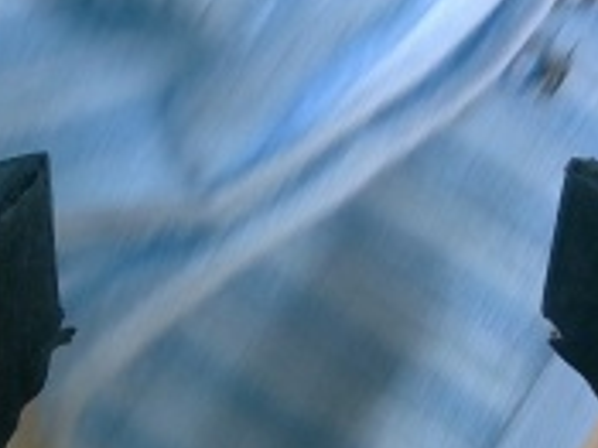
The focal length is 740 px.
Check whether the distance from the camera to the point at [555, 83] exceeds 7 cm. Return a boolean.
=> true
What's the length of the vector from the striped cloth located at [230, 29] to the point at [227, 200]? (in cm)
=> around 3.3 cm
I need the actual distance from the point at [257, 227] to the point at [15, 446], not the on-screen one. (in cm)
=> around 6.2 cm
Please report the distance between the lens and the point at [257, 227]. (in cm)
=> around 14.2 cm
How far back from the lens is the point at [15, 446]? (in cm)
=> around 13.9 cm
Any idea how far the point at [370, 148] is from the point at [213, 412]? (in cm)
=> around 5.8 cm
